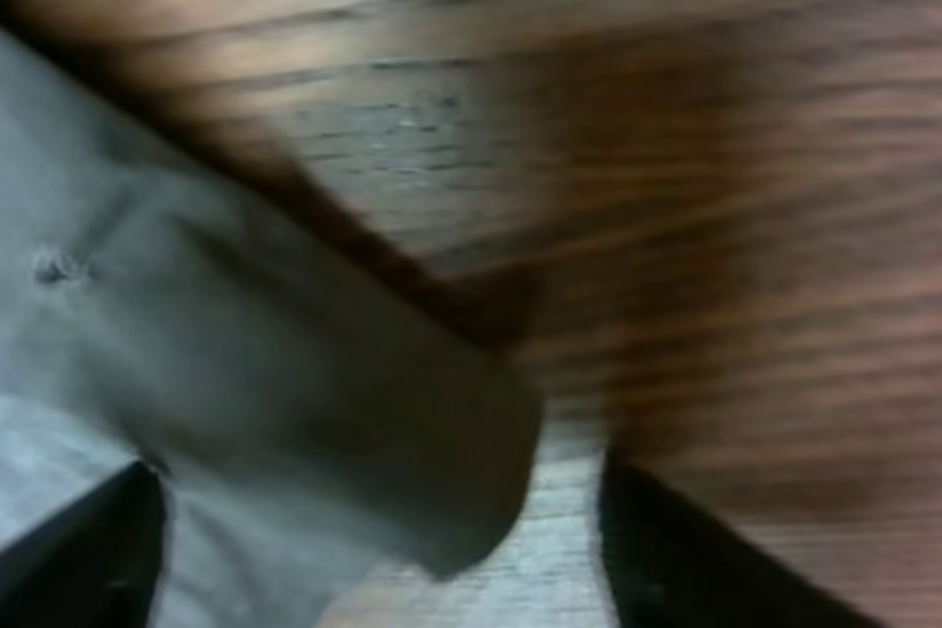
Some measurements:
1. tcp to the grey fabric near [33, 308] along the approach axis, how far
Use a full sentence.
Measured along the approach axis, the fingertips are short of the grey fabric by 2.0cm.
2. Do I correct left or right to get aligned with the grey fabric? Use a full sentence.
In the photo, the grey fabric is found to the left of the gripper.
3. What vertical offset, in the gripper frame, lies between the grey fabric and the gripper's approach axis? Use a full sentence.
To bring the jaws onto the grey fabric vertically in the wrist view, the gripper should travel 2.0cm up.
